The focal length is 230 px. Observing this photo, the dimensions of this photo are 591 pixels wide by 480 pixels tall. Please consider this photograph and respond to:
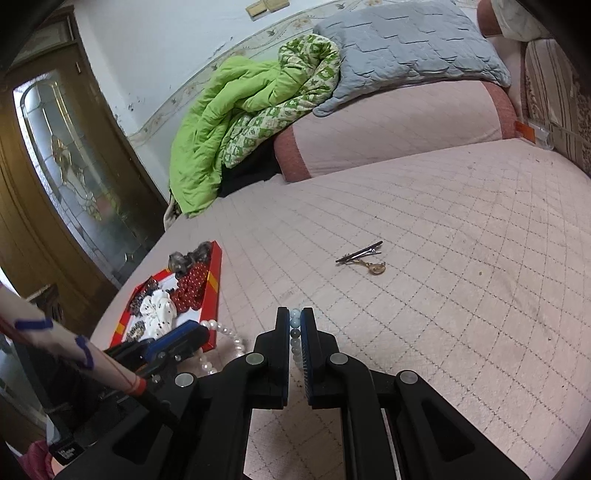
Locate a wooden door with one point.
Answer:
[55,166]

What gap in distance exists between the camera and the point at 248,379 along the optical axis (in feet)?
0.218

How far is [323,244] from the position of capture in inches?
13.82

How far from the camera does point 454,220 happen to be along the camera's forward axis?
0.850ft

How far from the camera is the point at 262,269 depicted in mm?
365

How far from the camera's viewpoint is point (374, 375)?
0.232ft

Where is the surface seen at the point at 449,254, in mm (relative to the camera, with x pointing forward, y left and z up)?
(225, -189, 0)

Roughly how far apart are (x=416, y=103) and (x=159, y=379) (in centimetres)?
71.4

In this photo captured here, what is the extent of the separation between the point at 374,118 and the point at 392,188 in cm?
25.8

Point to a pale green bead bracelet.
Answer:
(295,332)

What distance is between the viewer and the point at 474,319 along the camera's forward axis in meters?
0.156

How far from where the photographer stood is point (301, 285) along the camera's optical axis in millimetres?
300

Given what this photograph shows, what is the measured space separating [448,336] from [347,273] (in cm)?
15.1

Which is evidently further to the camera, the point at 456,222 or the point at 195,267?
the point at 195,267

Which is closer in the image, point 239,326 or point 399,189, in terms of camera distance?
point 239,326

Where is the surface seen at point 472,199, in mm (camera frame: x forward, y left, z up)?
(268, -287, 88)

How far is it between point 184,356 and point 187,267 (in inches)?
9.90

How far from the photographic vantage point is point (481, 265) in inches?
7.50
